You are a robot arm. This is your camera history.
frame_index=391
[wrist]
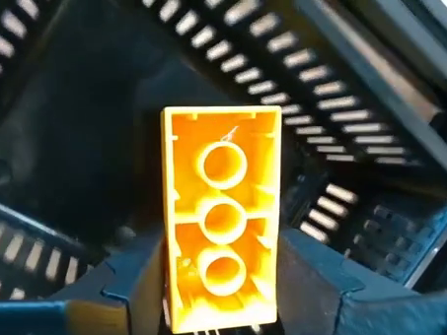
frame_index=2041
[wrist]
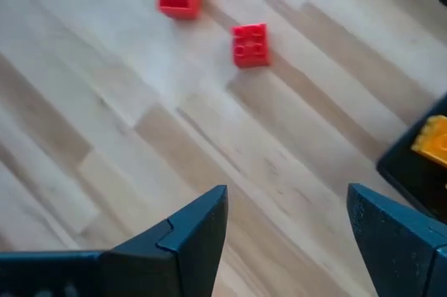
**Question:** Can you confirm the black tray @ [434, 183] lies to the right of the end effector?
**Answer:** yes

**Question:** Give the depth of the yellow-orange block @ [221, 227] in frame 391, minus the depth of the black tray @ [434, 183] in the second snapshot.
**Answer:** -136 mm

